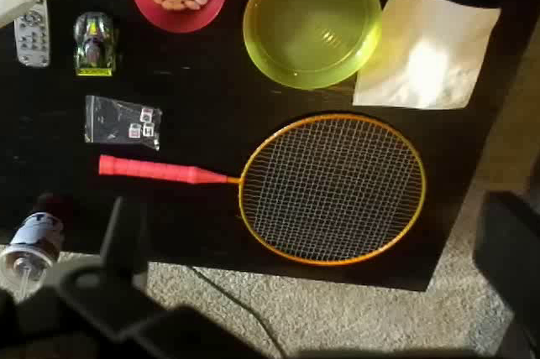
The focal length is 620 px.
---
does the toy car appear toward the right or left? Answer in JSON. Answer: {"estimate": "left"}
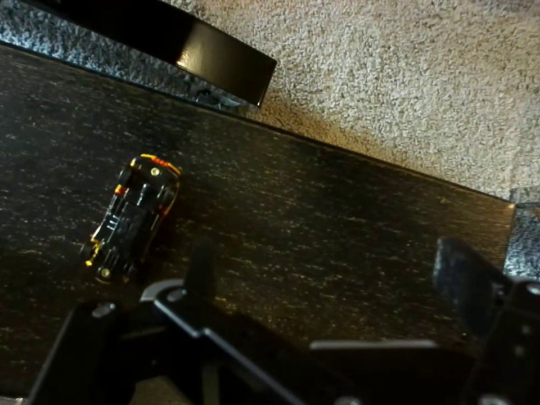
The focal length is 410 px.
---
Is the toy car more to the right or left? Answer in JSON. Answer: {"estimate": "left"}
